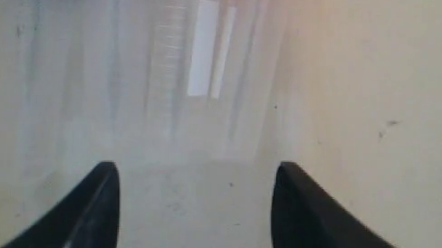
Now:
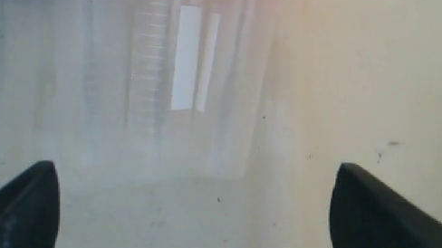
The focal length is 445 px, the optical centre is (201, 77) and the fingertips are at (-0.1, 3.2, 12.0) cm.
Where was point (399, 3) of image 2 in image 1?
out of view
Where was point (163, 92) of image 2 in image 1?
[180, 79]
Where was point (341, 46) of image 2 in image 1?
[348, 37]
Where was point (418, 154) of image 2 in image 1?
[415, 132]
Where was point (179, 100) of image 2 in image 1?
[195, 87]
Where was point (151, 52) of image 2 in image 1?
[171, 42]
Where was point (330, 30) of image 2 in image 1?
[339, 22]
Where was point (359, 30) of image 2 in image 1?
[364, 22]
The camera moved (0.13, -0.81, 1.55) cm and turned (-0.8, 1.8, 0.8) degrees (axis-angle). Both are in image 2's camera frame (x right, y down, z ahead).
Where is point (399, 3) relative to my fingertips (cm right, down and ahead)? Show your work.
Same point in image 1: out of view, so can't triangulate
Estimated depth: about 13.9 cm
Right of the camera = (x - centre x) * depth / focal length = (399 - 201) * 13.9 / 445 = 6.2 cm
Down from the camera = (y - centre y) * depth / focal length = (3 - 77) * 13.9 / 445 = -2.3 cm
From the fingertips = (right, down, depth) - fingertips = (6.2, -2.3, 13.9) - (-0.1, 3.2, 12.0) = (6.3, -5.5, 1.9) cm
Between the fingers? no
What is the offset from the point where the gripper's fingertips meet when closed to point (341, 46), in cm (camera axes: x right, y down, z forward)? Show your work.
Same point in image 1: (348, 37)
Lens distortion: small
With the camera's turn undone = (348, 37) rotated by (0.8, -1.8, -0.8) degrees = (332, 29)
Shift in y = 29 - 46 = -17 px
Pixels from centre = 29 - 77 = -48 px
Depth = (focal length * move down - pixels from centre * move ahead) / shift = (445 * (-0.81) - (-48) * 1.55) / (-17) = (-360.45 - (-74.4)) / (-17) = -286.05 / (-17) = 16.8 cm
Right of the camera = (x - centre x) * depth / focal length = (341 - 201) * 16.8 / 445 = 5.3 cm
Down from the camera = (y - centre y) * depth / focal length = (46 - 77) * 16.8 / 445 = -1.2 cm
From the fingertips = (right, down, depth) - fingertips = (5.3, -1.2, 16.8) - (-0.1, 3.2, 12.0) = (5.4, -4.4, 4.8) cm
Between the fingers? no
